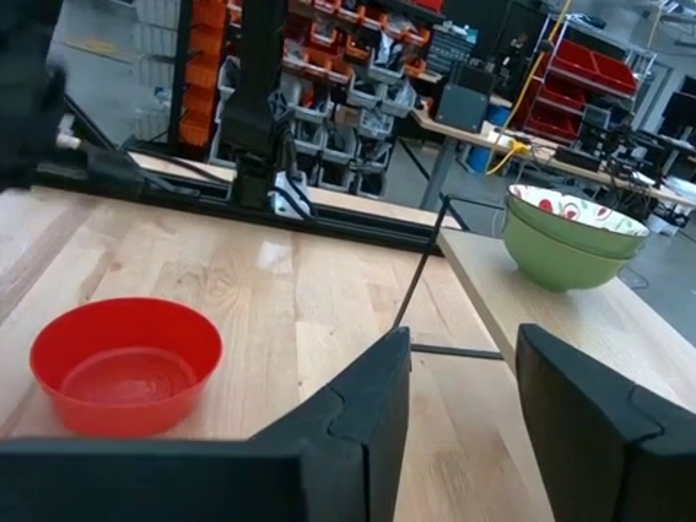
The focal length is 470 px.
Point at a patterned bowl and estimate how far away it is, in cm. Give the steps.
Location: (574, 226)
Endpoints: (509, 200), (640, 244)
Span in the image = √((640 − 509)² + (244 − 200)²) = 138 px
Actual span ≈ 10.0 cm
Distance from the camera = focal length × actual span ÷ span in the image = 470 × 10.0 ÷ 138 = 34.1 cm
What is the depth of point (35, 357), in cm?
30.4
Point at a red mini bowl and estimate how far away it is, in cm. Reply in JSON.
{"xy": [126, 354], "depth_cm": 37.9}
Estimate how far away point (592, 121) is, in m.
3.48
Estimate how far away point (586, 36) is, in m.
3.88
